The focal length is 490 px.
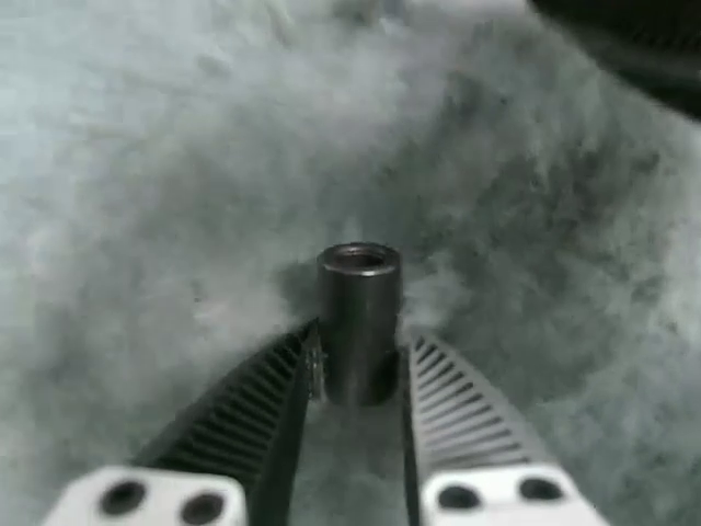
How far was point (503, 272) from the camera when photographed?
12.7 centimetres

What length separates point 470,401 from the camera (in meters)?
0.098

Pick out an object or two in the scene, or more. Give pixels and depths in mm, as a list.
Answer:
- dark metal sleeve [359, 317]: 112 mm

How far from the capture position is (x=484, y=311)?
0.415 feet

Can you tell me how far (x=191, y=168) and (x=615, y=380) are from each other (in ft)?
0.417

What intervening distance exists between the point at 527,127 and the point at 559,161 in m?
0.012

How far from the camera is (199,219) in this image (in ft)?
0.471

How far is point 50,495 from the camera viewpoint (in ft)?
0.467

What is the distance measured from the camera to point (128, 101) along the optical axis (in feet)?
0.503

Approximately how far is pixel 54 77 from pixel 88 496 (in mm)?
141

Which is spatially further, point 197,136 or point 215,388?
point 197,136

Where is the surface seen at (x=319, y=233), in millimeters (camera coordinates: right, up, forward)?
(-9, 8, 137)

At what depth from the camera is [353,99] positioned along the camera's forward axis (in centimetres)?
14.0

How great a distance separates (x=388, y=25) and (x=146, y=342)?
0.114 metres

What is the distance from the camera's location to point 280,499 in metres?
0.092

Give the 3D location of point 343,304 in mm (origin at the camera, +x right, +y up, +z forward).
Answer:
(-2, -9, 112)

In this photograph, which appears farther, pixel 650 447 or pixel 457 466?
pixel 650 447

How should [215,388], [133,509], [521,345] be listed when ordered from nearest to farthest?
[133,509] → [215,388] → [521,345]
